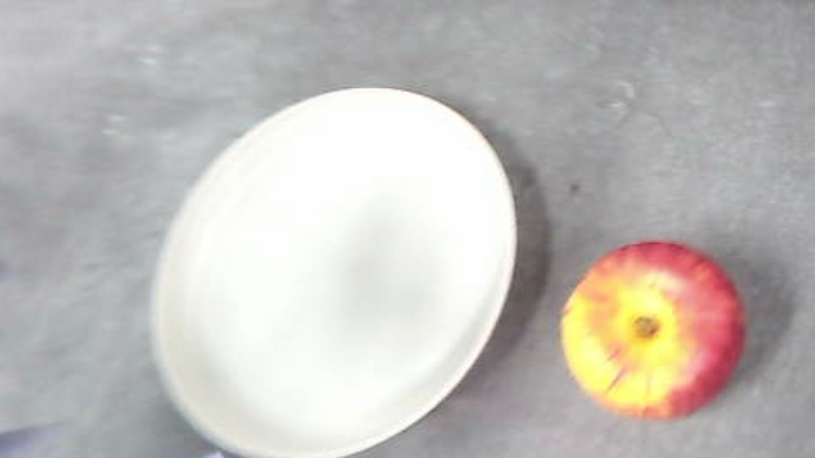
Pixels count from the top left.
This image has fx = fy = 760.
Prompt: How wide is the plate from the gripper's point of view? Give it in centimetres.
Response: Maybe 20.4 cm.

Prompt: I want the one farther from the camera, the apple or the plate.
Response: Farther: the plate

